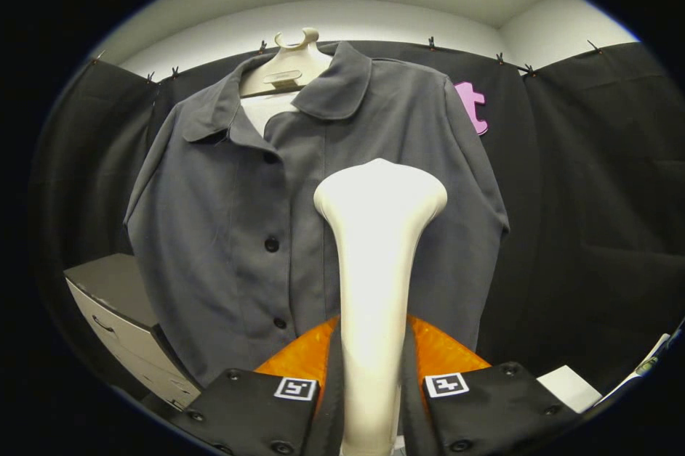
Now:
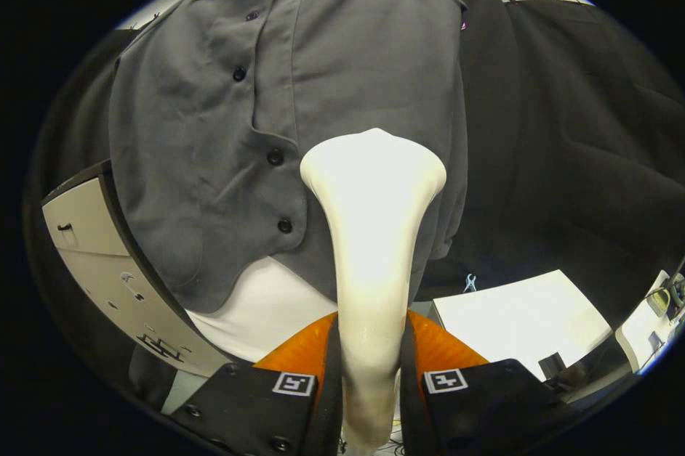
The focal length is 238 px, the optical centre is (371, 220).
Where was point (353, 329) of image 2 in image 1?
moved
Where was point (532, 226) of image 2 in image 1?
[548, 333]
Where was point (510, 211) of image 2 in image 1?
[527, 321]
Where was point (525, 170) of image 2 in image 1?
[543, 282]
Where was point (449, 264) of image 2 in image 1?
hidden
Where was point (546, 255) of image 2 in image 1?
[558, 357]
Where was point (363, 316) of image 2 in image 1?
moved
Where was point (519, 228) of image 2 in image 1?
[535, 335]
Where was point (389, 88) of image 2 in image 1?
hidden
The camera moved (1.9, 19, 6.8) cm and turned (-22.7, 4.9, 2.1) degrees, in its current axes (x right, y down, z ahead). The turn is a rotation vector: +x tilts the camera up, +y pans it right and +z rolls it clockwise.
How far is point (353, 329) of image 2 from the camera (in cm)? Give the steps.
Same point in image 1: it moved, so can't triangulate
Estimated depth ≈ 10.9 cm
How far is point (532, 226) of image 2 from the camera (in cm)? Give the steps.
Same point in image 1: (548, 333)
Lens distortion: too large to triangulate
Estimated depth ≈ 92.5 cm
